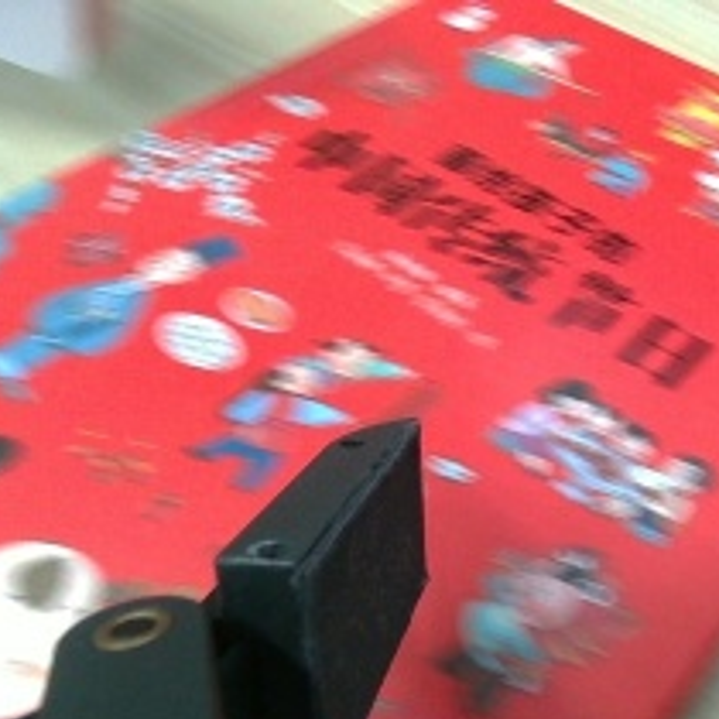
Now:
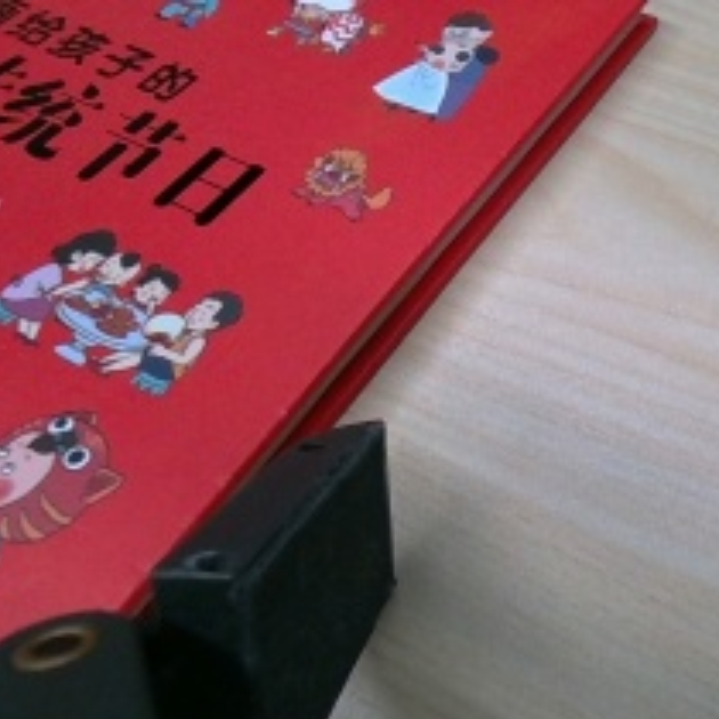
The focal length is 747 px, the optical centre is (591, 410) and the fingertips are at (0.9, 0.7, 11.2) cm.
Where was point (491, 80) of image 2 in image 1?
out of view
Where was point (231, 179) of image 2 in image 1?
[682, 349]
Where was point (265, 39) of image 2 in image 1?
[687, 219]
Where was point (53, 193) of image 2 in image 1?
[535, 337]
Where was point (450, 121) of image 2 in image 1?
out of view
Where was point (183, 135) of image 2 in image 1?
[635, 300]
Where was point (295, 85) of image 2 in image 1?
out of view
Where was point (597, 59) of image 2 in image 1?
out of view
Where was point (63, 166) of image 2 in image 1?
[540, 313]
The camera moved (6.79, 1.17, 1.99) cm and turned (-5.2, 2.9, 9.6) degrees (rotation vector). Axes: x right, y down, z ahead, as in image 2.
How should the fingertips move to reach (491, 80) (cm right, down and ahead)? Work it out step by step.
In image 1: out of view, so can't triangulate
Depth by eye ≈ 13.8 cm
Right of the camera = (x − centre x) × depth ÷ focal length = (491 − 591) × 13.8 ÷ 747 = -1.8 cm
Down from the camera = (y − centre y) × depth ÷ focal length = (80 − 410) × 13.8 ÷ 747 = -6.1 cm
Offset = (right, down, depth) − fingertips = (-1.8, -6.1, 13.8) − (0.9, 0.7, 11.2) = (-2.7, -6.8, 2.6) cm
Would the fingertips close on that exact spot? no
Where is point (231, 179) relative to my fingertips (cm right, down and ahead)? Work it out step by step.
In image 1: (682, 349)
Lens distortion: small
With the camera's turn undone = (682, 349) rotated by (5.2, -2.9, -9.6) degrees = (628, 269)
Parallax in x = 628 − 231 = 397 px
Pixels from centre = 628 − 591 = 37 px
Depth = (focal length × move right − pixels from centre × move ahead) ÷ parallax = (747 × 6.79 − 37 × 1.99) ÷ 397 = (5072.13 − 73.63) ÷ 397 = 4998.5 ÷ 397 = 12.6 cm
Right of the camera = (x − centre x) × depth ÷ focal length = (231 − 591) × 12.6 ÷ 747 = -6.1 cm
Down from the camera = (y − centre y) × depth ÷ focal length = (179 − 410) × 12.6 ÷ 747 = -3.9 cm
Offset = (right, down, depth) − fingertips = (-6.1, -3.9, 12.6) − (0.9, 0.7, 11.2) = (-7.0, -4.6, 1.4) cm
Would the fingertips close on that exact spot? no
